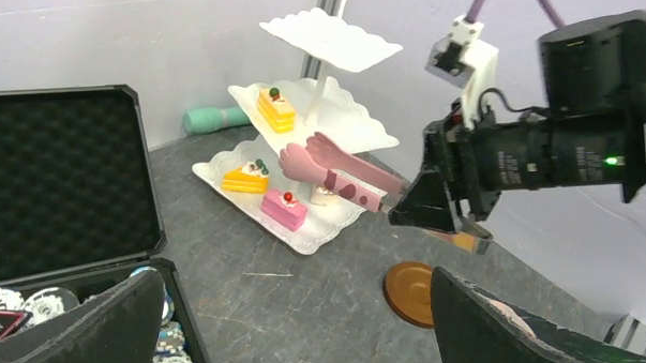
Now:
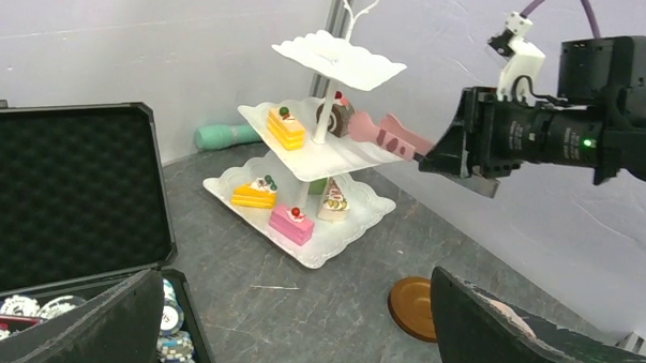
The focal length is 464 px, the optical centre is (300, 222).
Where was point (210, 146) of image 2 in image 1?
[199, 129]
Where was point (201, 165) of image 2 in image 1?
[190, 149]
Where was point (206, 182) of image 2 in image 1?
[195, 167]
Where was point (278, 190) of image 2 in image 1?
[269, 174]
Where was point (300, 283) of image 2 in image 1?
[293, 269]
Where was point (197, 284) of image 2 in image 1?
[188, 272]
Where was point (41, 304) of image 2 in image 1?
[25, 297]
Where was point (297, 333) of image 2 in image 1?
[291, 321]
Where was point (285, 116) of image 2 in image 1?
[275, 97]
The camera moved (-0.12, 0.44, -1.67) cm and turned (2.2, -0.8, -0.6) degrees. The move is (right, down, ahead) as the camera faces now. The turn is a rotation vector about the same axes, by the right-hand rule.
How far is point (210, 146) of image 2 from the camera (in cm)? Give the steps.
Same point in image 1: (199, 129)
Lens distortion: small
Corrected for the turn = (199, 129) rotated by (-2.2, 0.8, 0.6) degrees = (207, 147)
Parallax in x = 207 - 210 = -3 px, too small to triangulate
Depth ≈ 85.3 cm
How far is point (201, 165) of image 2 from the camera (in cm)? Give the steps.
Same point in image 1: (190, 149)
Lens distortion: small
Corrected for the turn = (190, 149) rotated by (-2.2, 0.8, 0.6) degrees = (198, 166)
Parallax in x = 198 - 201 = -3 px, too small to triangulate
Depth ≈ 82.6 cm
